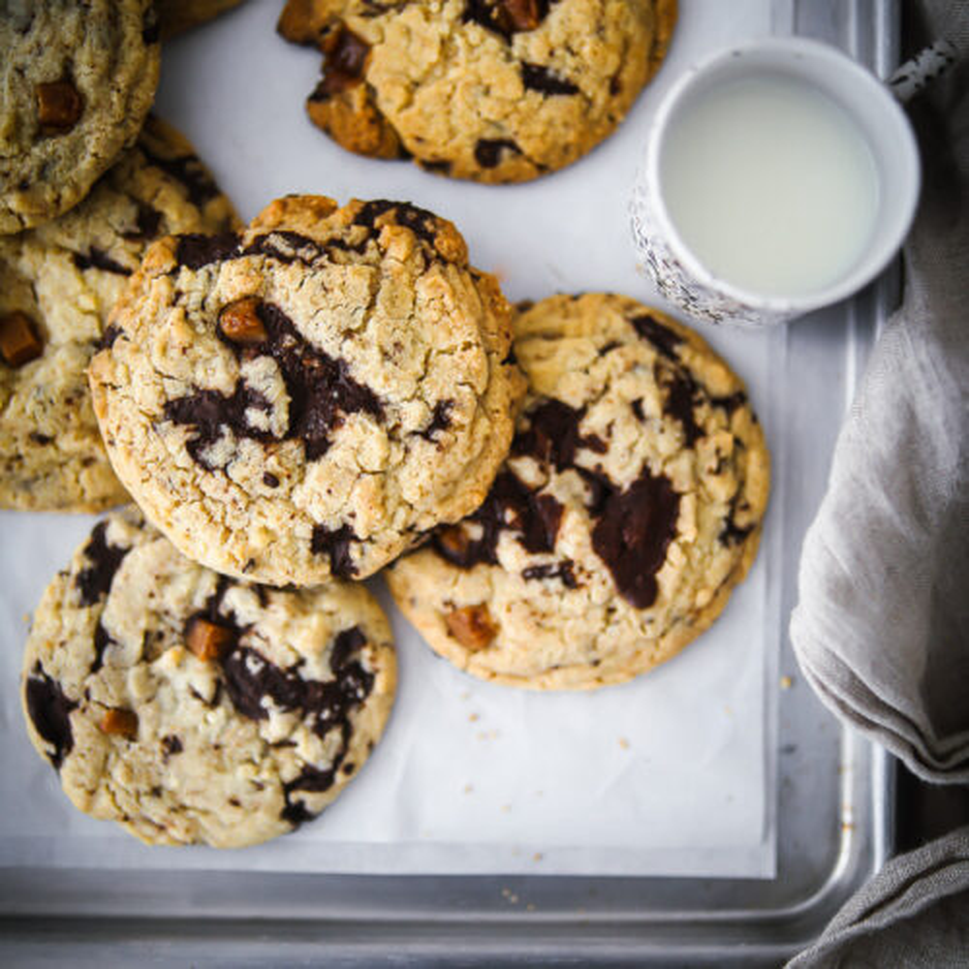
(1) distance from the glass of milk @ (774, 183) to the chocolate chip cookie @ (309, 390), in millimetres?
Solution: 124
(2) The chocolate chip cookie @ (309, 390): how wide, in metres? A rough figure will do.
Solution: 0.10
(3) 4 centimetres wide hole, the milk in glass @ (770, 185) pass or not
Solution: No.
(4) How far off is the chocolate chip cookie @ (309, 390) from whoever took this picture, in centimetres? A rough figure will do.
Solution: 35
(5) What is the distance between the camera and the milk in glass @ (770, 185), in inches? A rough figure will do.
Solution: 14
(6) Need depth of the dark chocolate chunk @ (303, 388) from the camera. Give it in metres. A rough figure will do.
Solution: 0.35
